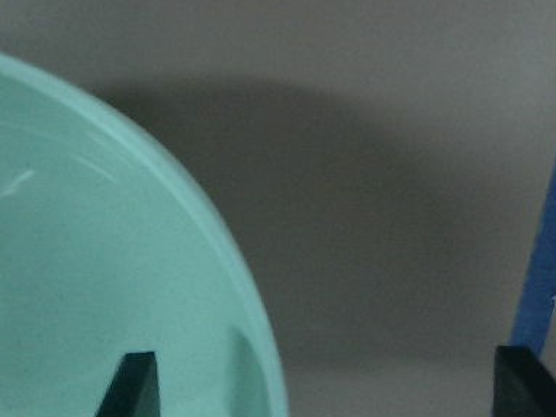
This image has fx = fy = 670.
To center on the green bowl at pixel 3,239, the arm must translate left.
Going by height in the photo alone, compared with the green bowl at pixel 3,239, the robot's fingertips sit lower.
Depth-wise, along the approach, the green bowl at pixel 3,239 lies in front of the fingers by 2.8cm.
